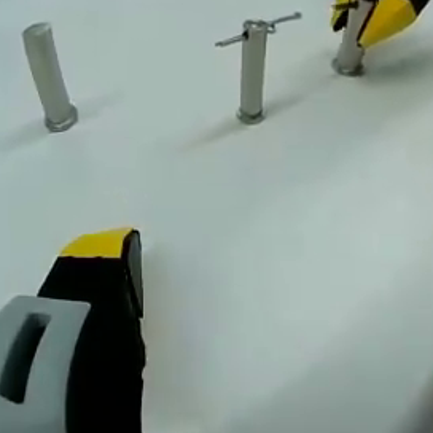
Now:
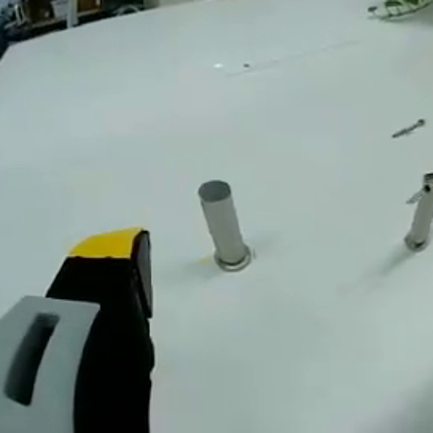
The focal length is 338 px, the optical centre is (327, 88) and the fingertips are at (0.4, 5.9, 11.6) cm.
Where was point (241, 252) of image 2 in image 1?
[65, 111]
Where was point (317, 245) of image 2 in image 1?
[145, 110]
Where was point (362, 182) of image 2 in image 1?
[213, 59]
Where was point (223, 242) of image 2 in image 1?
[49, 101]
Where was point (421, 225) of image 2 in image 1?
[251, 89]
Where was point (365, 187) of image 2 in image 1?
[215, 63]
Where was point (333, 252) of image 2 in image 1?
[160, 117]
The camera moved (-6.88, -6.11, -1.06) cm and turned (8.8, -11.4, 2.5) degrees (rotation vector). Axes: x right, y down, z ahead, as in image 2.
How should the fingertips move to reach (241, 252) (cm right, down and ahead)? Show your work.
In image 1: (65, 111)
Lens distortion: too large to triangulate
Depth by eye ≈ 19.7 cm
Right of the camera ≈ -5.7 cm
Down from the camera ≈ 10.7 cm
From the fingertips = (right, down, depth) - fingertips = (-5.7, 10.7, 19.7) - (0.4, 5.9, 11.6) = (-6.1, 4.8, 8.1) cm
Would the fingertips close on that exact spot? no
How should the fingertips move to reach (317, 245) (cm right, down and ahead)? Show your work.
In image 1: (145, 110)
Lens distortion: too large to triangulate
Depth by eye ≈ 21.9 cm
Right of the camera ≈ -0.7 cm
Down from the camera ≈ 11.0 cm
From the fingertips = (right, down, depth) - fingertips = (-0.7, 11.0, 21.9) - (0.4, 5.9, 11.6) = (-1.1, 5.1, 10.3) cm
Would the fingertips close on that exact spot? no
